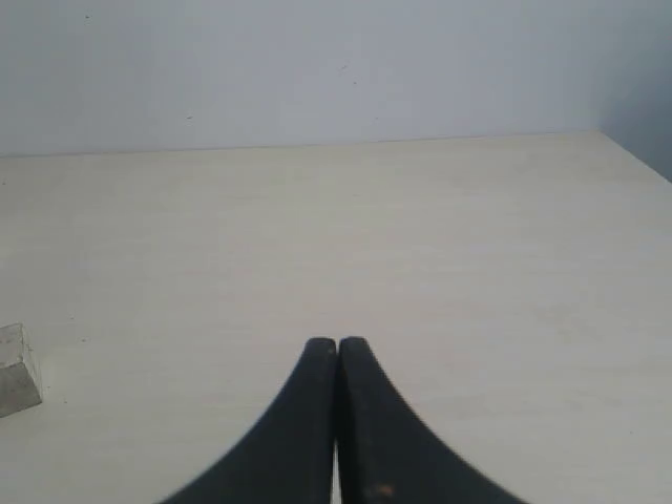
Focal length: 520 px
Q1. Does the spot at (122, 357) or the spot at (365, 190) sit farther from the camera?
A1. The spot at (365, 190)

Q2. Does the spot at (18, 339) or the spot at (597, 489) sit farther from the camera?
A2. The spot at (18, 339)

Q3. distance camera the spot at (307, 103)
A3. 655 mm

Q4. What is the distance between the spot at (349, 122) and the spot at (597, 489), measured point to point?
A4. 495 mm

